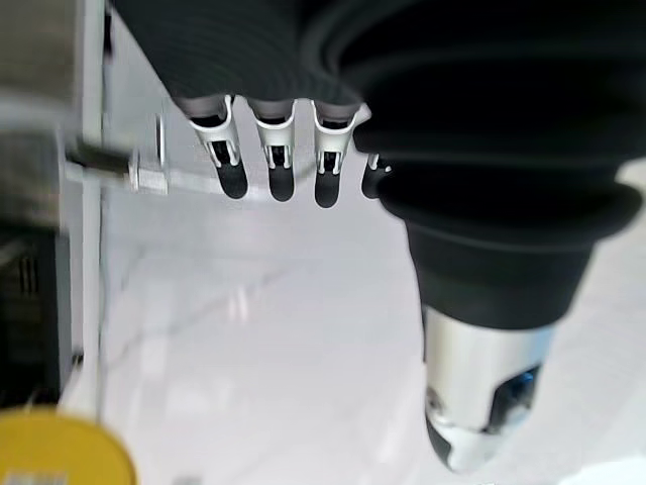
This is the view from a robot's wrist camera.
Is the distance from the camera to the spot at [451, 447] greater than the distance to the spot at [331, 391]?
no
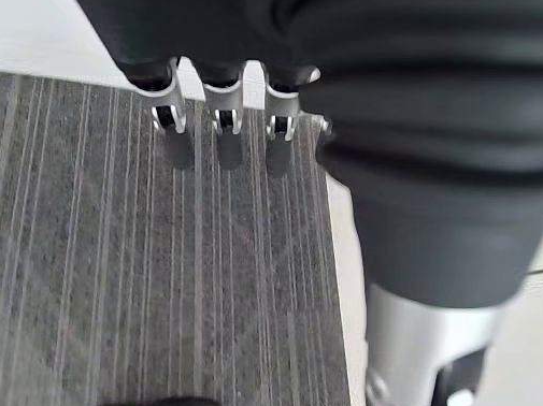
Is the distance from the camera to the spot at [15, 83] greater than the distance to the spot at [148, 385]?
yes
